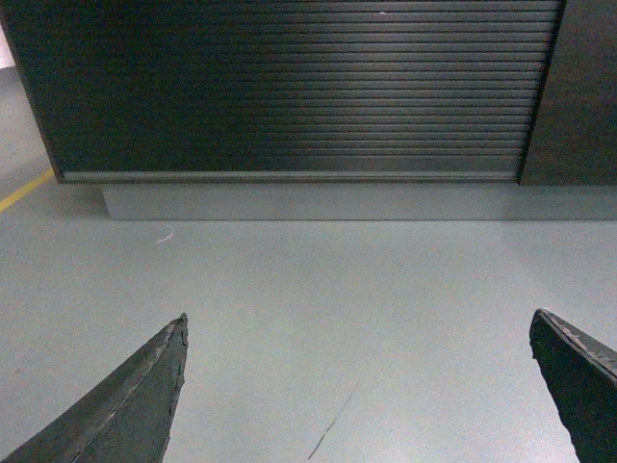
the spot at pixel (393, 366) camera depth	31.2 inches.
the spot at pixel (249, 99) observed depth	41.7 inches.
real distance the spot at pixel (360, 110) to the spot at pixel (137, 444)	41.1 inches.
the spot at pixel (336, 159) range from camera	43.9 inches.
the spot at pixel (308, 388) distance from lens	29.7 inches.
nearer to lens (the spot at pixel (360, 110) / the spot at pixel (137, 444))	The spot at pixel (137, 444).
the spot at pixel (500, 174) depth estimate	43.3 inches.
